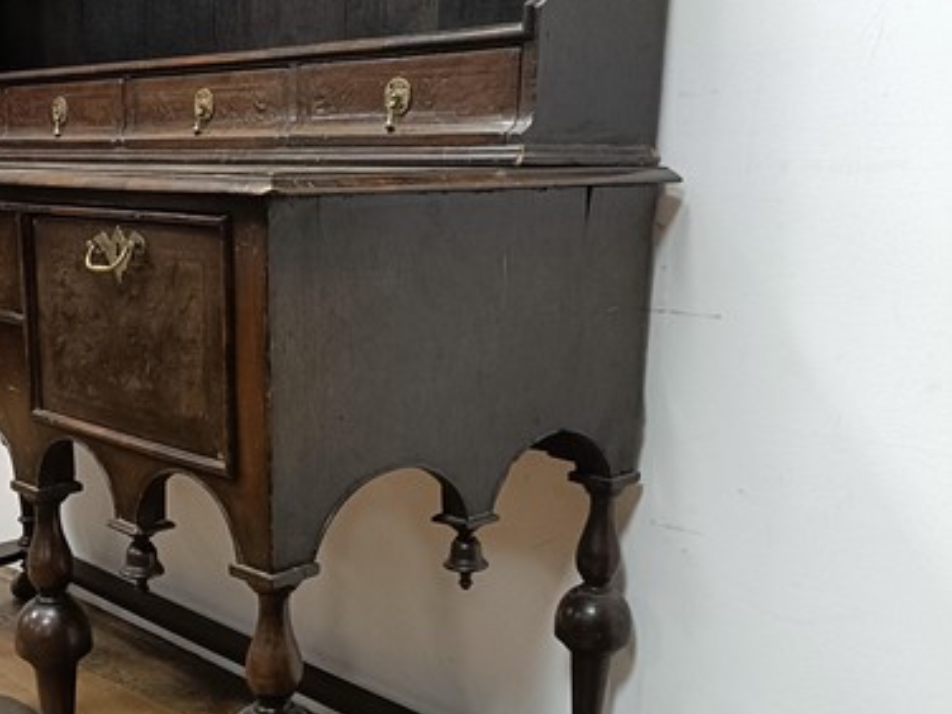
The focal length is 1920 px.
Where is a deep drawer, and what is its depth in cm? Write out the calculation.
Pixel: (135, 330)
Endpoints: (94, 219), (193, 464)
Size in the image = √((193 − 94)² + (464 − 219)²) = 264 px
Actual size ≈ 25.1 cm
Distance from the camera = focal length × actual size / size in the image = 1920 × 25.1 / 264 = 182.5 cm
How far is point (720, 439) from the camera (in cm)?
205.9
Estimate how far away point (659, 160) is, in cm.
204.3
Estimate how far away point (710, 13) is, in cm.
198.1
